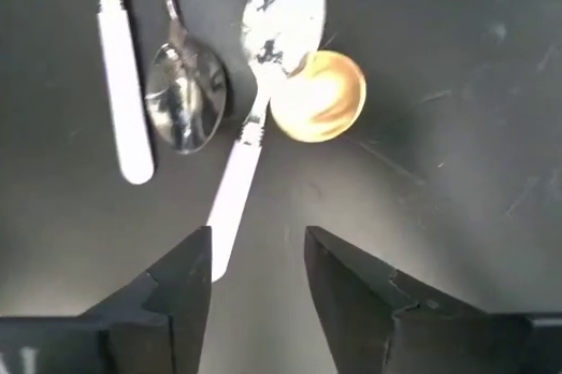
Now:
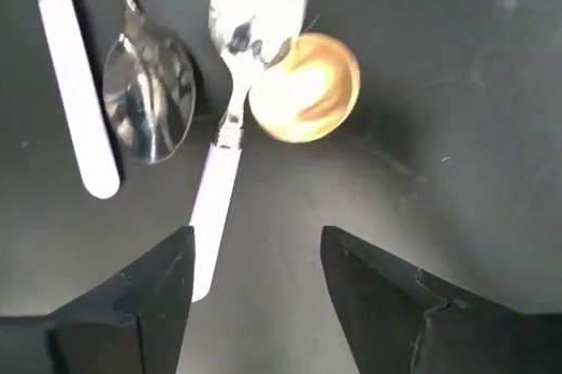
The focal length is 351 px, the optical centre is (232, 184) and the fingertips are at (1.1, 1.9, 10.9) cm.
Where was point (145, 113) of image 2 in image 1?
[182, 110]
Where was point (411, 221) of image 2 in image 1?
[410, 220]
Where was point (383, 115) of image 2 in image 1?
[388, 121]
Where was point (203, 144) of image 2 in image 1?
[228, 141]
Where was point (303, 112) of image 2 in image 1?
[317, 115]
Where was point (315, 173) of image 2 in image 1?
[325, 169]
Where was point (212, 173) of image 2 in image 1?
[234, 167]
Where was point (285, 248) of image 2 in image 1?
[294, 237]
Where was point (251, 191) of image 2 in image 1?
[269, 183]
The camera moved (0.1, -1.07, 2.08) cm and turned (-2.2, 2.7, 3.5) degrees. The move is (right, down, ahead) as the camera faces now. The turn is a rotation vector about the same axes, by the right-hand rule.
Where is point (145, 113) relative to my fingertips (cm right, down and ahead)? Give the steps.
Same point in image 1: (182, 110)
Lens distortion: small
With the camera's turn undone = (182, 110) rotated by (2.2, -2.7, -3.5) degrees = (160, 99)
Disparity in x = 160 - 145 = 15 px
Pixels from centre = 160 - 232 = -72 px
Depth = (focal length * move right - pixels from centre * move ahead) / disparity = (351 * 0.1 - (-72) * 2.08) / 15 = (35.1 - (-149.76)) / 15 = 184.86 / 15 = 12.3 cm
Right of the camera = (x - centre x) * depth / focal length = (145 - 232) * 12.3 / 351 = -3.0 cm
Down from the camera = (y - centre y) * depth / focal length = (113 - 184) * 12.3 / 351 = -2.5 cm
Offset = (right, down, depth) - fingertips = (-3.0, -2.5, 12.3) - (1.1, 1.9, 10.9) = (-4.1, -4.4, 1.4) cm
If I closed now, would that point be between the fingertips? no
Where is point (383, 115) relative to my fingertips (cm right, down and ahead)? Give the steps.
Same point in image 1: (388, 121)
Lens distortion: small
With the camera's turn undone = (388, 121) rotated by (2.2, -2.7, -3.5) degrees = (365, 100)
Disparity in x = 365 - 383 = -18 px
Pixels from centre = 365 - 232 = 133 px
Depth = (focal length * move right - pixels from centre * move ahead) / disparity = (351 * 0.1 - 133 * 2.08) / (-18) = (35.1 - 276.64) / (-18) = -241.54 / (-18) = 13.4 cm
Right of the camera = (x - centre x) * depth / focal length = (383 - 232) * 13.4 / 351 = 5.8 cm
Down from the camera = (y - centre y) * depth / focal length = (115 - 184) * 13.4 / 351 = -2.6 cm
Offset = (right, down, depth) - fingertips = (5.8, -2.6, 13.4) - (1.1, 1.9, 10.9) = (4.7, -4.5, 2.5) cm
If I closed now, would that point be between the fingertips? no
